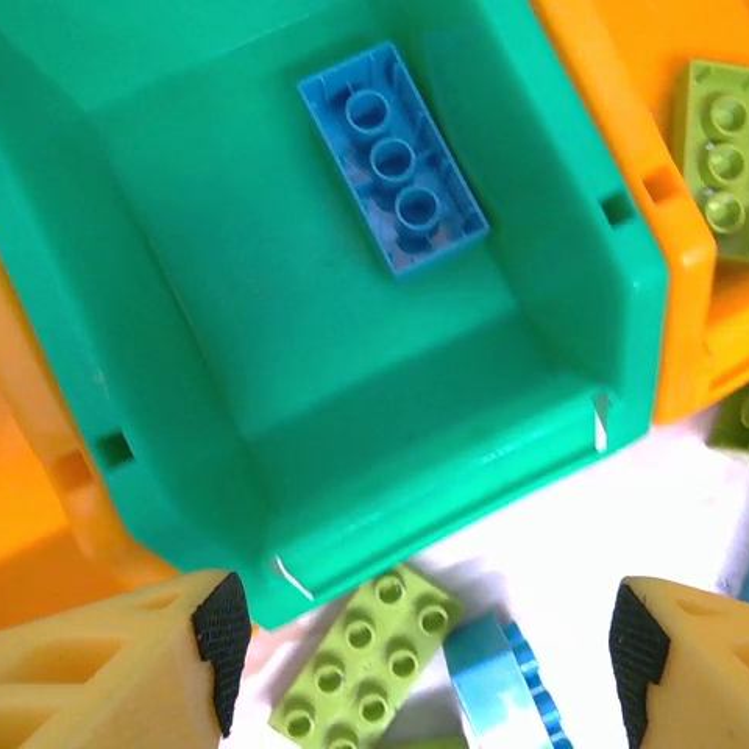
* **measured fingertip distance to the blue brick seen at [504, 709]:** 3.9 inches.
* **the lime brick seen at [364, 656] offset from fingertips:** Left 0.8 inches, then down 3.4 inches, then forward 2.5 inches.
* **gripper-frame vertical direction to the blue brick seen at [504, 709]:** Down.
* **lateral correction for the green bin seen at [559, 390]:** Right.
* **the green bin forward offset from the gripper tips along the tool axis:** 3.1 inches.
